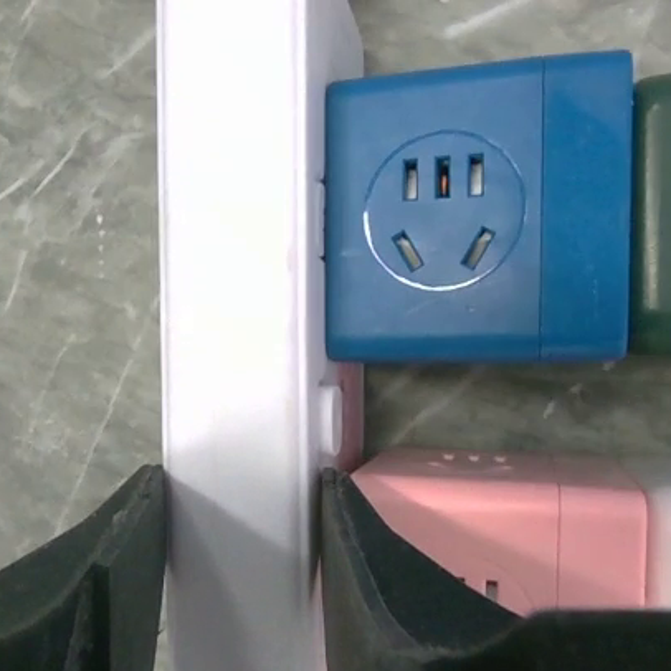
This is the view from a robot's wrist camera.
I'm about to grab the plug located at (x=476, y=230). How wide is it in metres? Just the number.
0.057
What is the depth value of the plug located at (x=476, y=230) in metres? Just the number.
0.137
